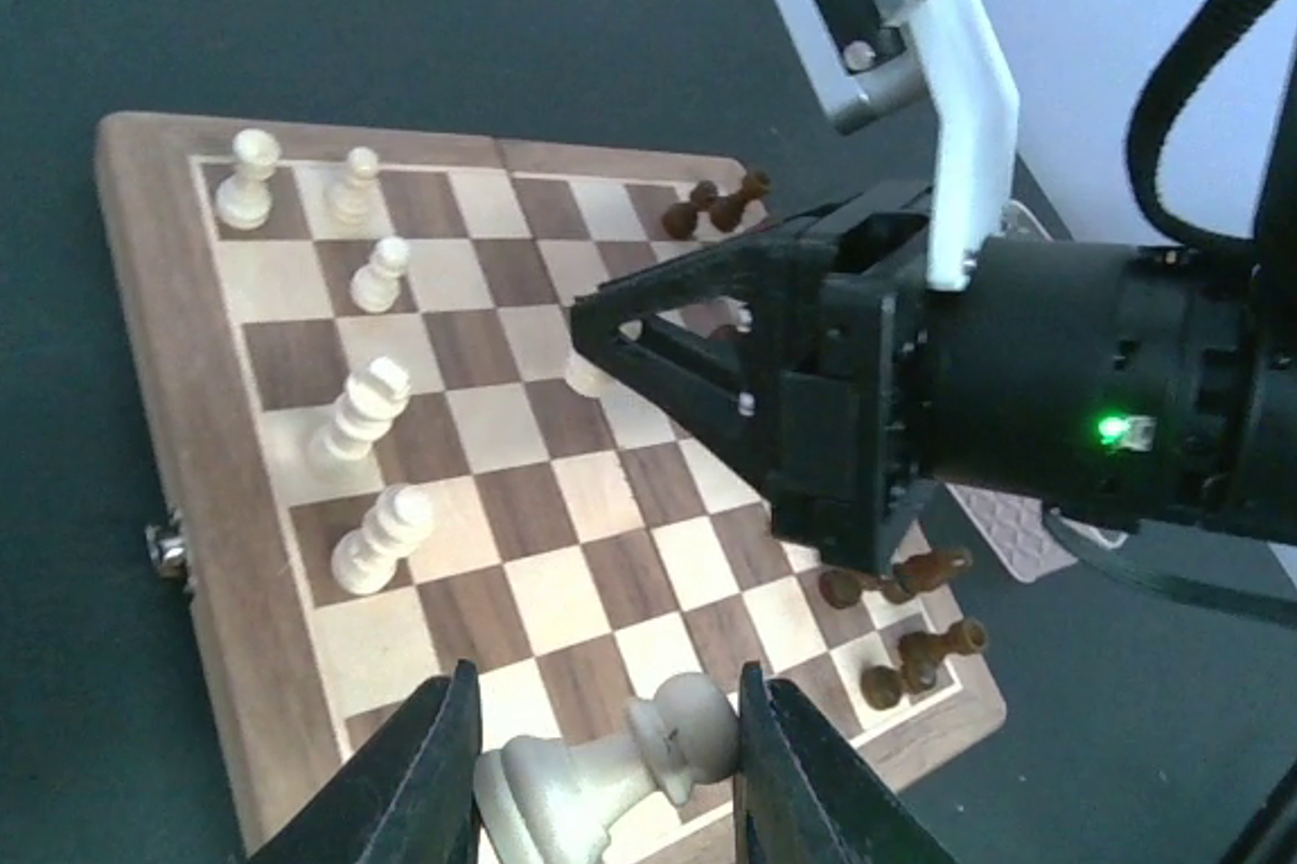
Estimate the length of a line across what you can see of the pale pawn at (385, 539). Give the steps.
True size ≈ 1.4 cm
Opposite edges: (363, 520), (404, 556)
Apparent size = √((404 - 363)² + (556 - 520)²) = 55 px
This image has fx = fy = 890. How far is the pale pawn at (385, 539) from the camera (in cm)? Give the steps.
Depth = focal length × true size / apparent size = 890 × 1.4 / 55 = 22.7 cm
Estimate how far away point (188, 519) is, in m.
0.24
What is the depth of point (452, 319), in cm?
31.0
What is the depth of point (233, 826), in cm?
23.0
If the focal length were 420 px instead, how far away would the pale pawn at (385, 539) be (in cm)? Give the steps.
Depth = focal length × true size / apparent size = 420 × 1.4 / 55 = 10.7 cm
